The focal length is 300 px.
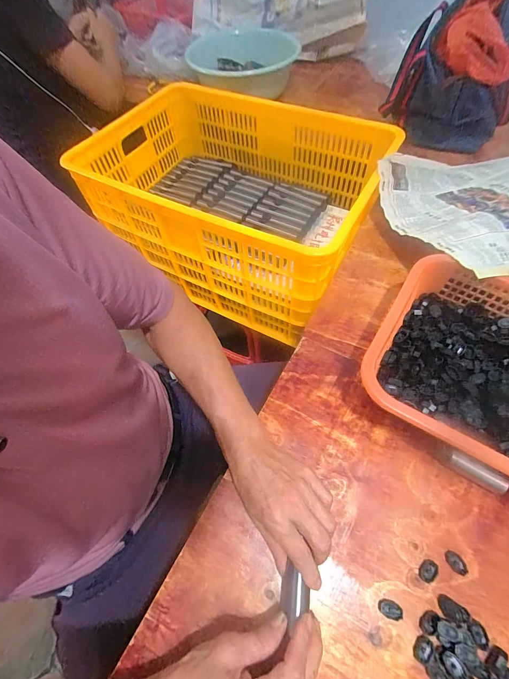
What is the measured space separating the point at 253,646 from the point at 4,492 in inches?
9.78

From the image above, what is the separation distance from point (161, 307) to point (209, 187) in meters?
0.57

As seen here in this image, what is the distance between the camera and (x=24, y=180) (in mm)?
231

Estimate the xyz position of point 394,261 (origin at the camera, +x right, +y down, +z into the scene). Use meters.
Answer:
(0.245, -0.136, 0.522)

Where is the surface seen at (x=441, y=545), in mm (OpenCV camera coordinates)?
(211, 231, 332)

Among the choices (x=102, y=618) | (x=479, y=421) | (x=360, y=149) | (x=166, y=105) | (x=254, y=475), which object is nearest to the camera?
(x=254, y=475)

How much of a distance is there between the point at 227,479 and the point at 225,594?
0.373 ft

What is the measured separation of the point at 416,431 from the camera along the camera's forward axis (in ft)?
1.29

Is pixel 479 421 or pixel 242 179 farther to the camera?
pixel 242 179

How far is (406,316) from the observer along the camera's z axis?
42.4 cm

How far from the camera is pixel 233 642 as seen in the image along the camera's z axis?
0.27m

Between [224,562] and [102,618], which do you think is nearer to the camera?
[224,562]

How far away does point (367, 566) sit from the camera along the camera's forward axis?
0.33 meters

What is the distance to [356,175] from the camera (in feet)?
2.39

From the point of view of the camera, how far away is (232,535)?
1.143 feet

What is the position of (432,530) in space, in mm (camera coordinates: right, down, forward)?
(205, 220, 340)

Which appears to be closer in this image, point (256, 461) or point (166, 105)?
point (256, 461)

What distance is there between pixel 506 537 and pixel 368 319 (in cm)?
31.0

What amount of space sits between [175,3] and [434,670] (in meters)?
1.43

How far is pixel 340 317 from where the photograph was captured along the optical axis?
48.4cm

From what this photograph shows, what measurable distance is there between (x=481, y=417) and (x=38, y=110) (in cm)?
114.0

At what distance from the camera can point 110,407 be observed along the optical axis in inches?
12.02

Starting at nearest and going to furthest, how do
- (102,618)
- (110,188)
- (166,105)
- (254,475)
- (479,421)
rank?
(254,475), (479,421), (102,618), (110,188), (166,105)
